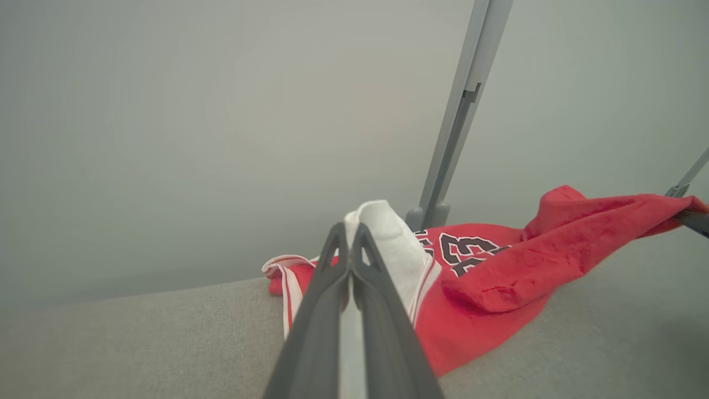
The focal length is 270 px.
point (214, 148) depth (from camera): 41.0 centimetres
sensor-to-point (283, 96) distance: 39.9 centimetres
nearest to cam (point (108, 35)|point (406, 194)): Point (108, 35)
further back: point (286, 32) or point (174, 372): Point (286, 32)
